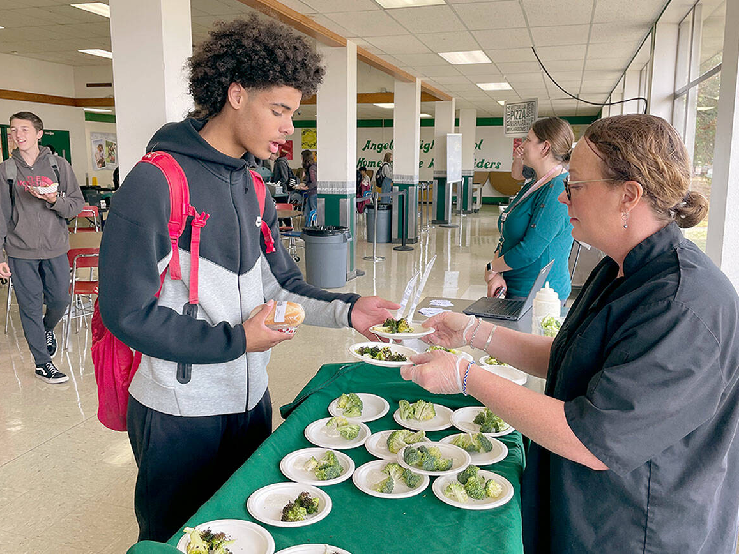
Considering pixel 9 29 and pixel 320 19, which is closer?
pixel 320 19

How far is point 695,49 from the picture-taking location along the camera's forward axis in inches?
228

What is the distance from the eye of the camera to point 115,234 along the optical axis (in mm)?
1285

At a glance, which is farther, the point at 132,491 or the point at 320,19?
the point at 320,19

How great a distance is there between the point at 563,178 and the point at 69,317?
4.07 m

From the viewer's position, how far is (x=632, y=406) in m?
1.04

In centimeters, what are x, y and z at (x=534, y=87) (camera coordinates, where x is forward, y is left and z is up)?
(1260, -355, 406)

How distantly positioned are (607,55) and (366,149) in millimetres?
15648

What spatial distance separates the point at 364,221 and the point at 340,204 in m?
7.19

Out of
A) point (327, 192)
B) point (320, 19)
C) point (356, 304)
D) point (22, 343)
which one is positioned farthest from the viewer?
point (327, 192)

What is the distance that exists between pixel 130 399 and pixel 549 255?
2.30 meters

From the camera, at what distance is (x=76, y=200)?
440 centimetres

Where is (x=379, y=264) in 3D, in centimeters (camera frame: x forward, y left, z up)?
(923, -15, 20)

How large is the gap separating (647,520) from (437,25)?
22.3ft

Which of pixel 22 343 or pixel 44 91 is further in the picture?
pixel 44 91

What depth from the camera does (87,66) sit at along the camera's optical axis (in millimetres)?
12429

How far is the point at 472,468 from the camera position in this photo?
136 centimetres

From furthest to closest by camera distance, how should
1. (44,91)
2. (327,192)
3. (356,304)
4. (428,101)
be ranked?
(428,101)
(44,91)
(327,192)
(356,304)

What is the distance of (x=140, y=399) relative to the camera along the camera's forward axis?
149 centimetres

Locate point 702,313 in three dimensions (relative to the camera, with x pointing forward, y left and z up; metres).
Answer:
(1.05, -0.60, -0.07)

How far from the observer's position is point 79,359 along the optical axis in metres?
4.65

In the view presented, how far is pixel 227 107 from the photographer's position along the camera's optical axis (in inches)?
58.3

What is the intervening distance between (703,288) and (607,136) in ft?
1.19
